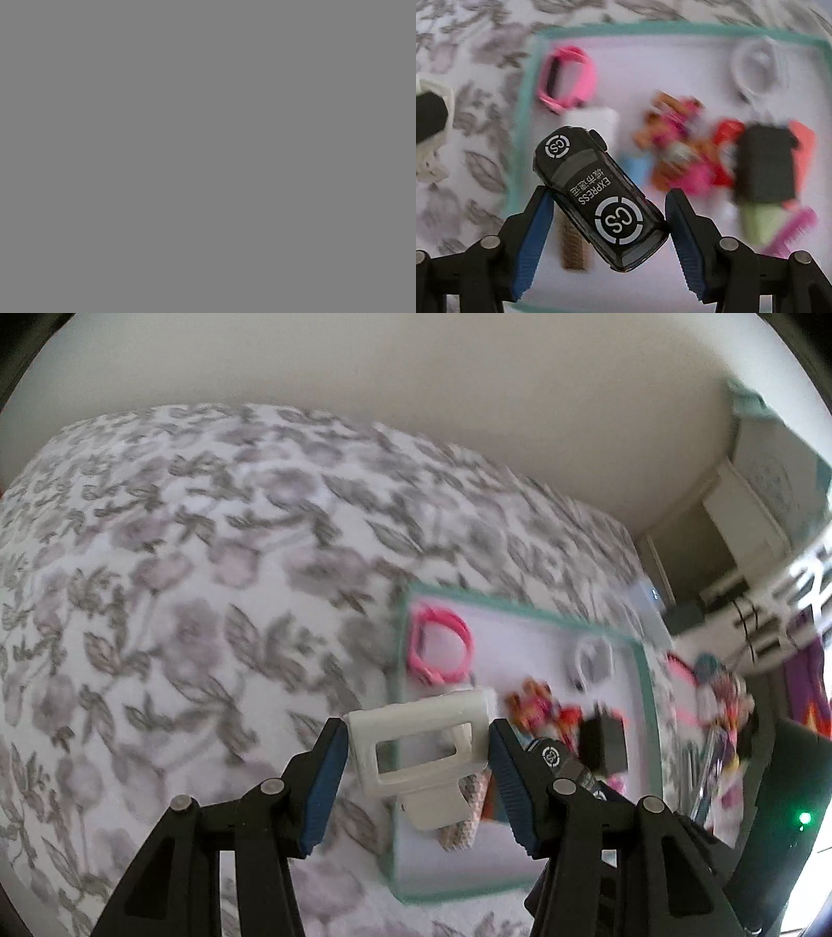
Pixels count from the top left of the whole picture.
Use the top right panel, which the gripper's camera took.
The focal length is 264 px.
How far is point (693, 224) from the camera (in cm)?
8.7
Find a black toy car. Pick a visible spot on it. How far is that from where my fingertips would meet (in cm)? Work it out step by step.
Where the fingertips would meet: pixel (608, 195), depth ≈ 12.9 cm
Black toy car: pixel (599, 194), depth ≈ 10.1 cm
Forward = object depth − fingertip depth = 10.1 − 12.9 = -2.8 cm
Right of the fingertips ≈ -0.4 cm
Down from the fingertips ≈ -0.8 cm
Straight-line distance = √(forward² + right² + down²) = √((-2.8)² + (-0.4)² + (-0.8)²) = 2.9 cm
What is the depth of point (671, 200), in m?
0.11
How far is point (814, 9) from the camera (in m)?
0.24
